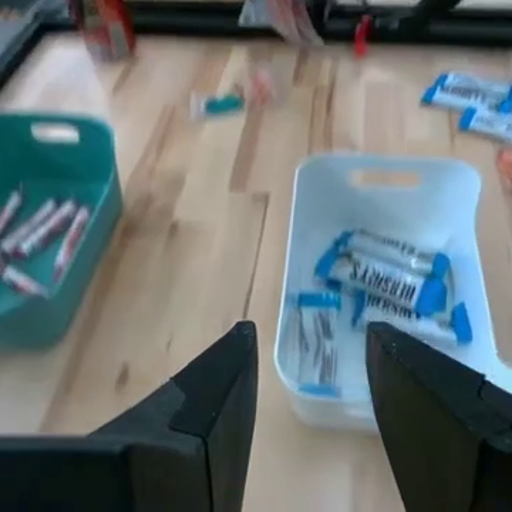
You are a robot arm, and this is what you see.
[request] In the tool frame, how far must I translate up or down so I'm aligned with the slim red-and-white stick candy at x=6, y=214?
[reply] 50 mm down
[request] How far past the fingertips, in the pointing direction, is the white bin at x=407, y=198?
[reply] 278 mm
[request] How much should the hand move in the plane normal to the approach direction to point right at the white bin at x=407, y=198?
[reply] 101 mm right, 26 mm down
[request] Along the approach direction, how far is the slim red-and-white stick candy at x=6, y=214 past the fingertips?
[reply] 318 mm
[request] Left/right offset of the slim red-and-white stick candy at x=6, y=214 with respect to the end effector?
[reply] 258 mm left
